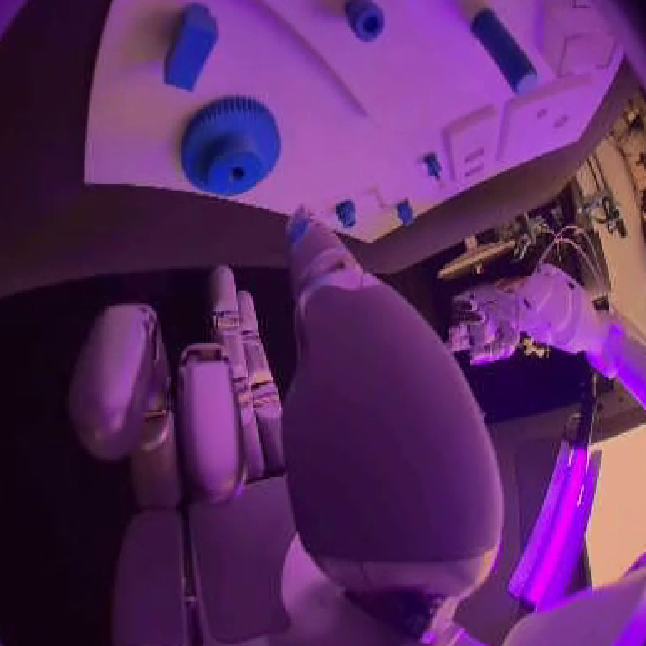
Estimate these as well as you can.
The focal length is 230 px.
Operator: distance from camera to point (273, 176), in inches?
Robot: 6.4
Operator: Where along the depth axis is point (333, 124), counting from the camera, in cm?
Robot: 13.4
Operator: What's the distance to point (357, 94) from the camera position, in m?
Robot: 0.113
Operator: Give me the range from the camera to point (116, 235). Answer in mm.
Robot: 131
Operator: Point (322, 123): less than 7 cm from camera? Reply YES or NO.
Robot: NO
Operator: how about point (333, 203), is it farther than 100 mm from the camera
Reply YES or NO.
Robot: YES
